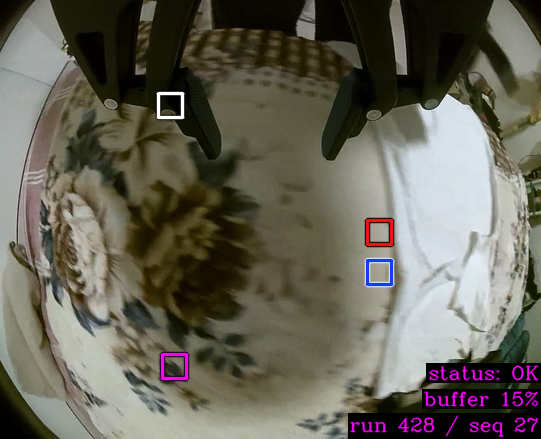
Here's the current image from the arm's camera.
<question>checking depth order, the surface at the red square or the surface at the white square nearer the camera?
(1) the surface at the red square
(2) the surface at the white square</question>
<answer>(2) the surface at the white square</answer>
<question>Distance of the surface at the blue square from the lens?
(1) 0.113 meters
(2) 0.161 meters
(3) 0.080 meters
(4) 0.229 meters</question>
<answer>(4) 0.229 meters</answer>
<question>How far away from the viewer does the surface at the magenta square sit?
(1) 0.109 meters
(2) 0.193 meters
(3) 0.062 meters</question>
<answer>(2) 0.193 meters</answer>
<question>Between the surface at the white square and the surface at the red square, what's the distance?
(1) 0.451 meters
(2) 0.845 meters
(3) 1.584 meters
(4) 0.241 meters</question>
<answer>(4) 0.241 meters</answer>
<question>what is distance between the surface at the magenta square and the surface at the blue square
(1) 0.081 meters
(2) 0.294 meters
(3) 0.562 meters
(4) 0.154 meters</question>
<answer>(2) 0.294 meters</answer>
